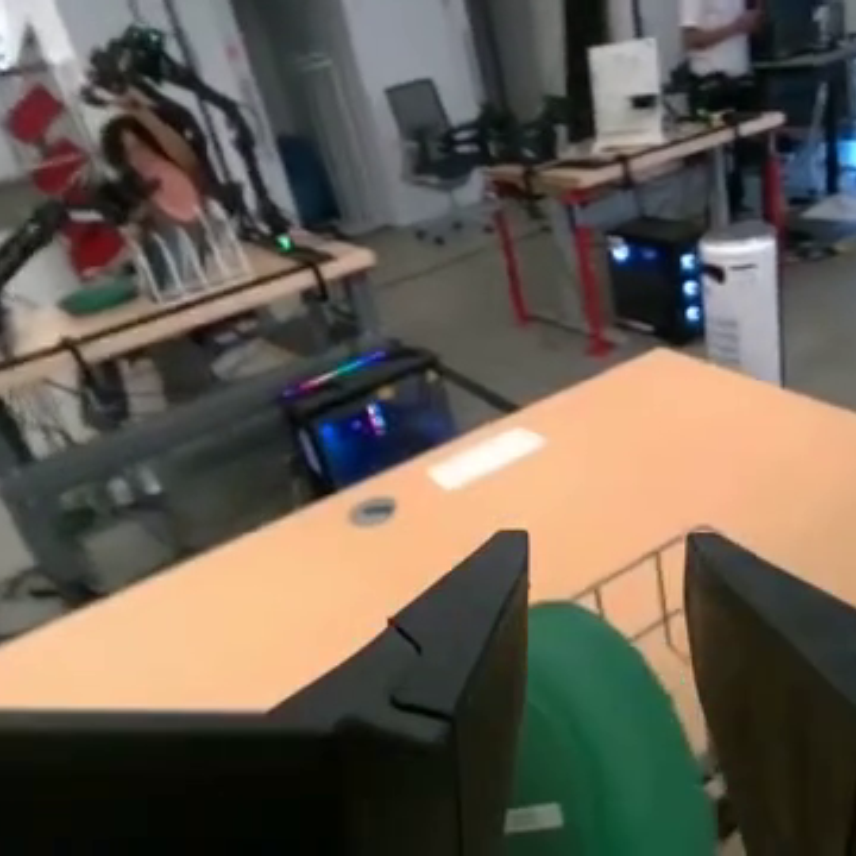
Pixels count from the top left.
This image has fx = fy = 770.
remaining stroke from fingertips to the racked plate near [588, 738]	233 millimeters
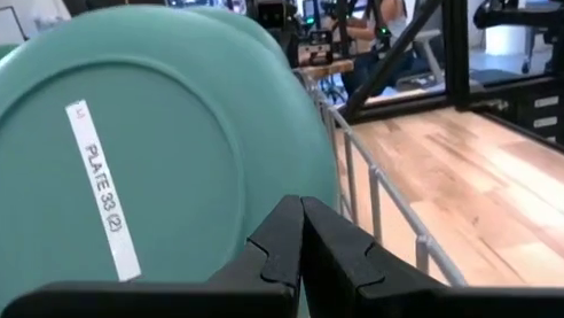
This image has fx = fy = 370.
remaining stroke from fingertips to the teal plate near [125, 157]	85 millimeters
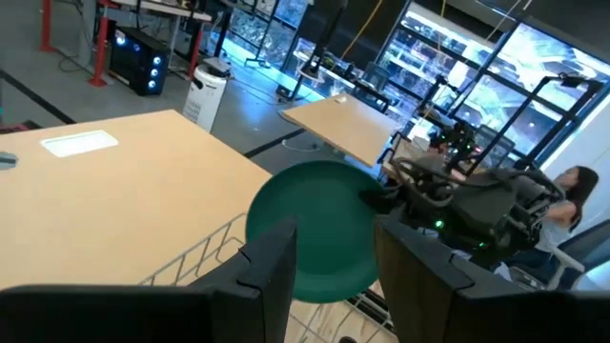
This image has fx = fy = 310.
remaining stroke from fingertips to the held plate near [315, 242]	367 millimeters
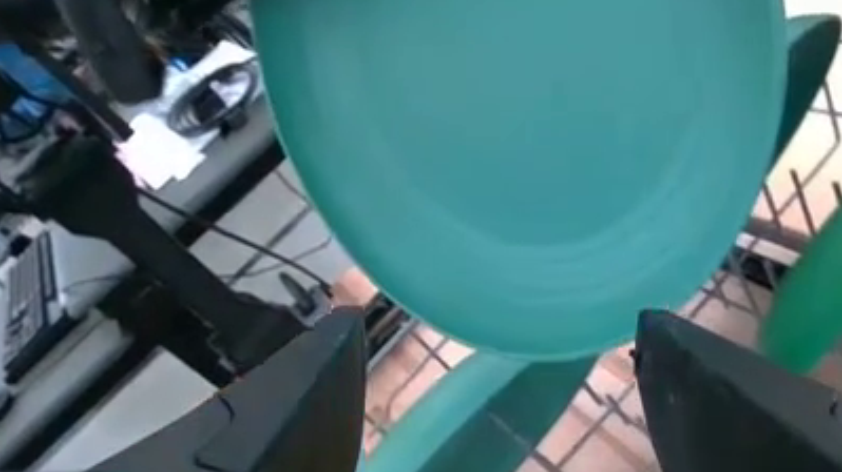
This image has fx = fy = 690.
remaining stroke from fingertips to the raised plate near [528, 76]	183 millimeters
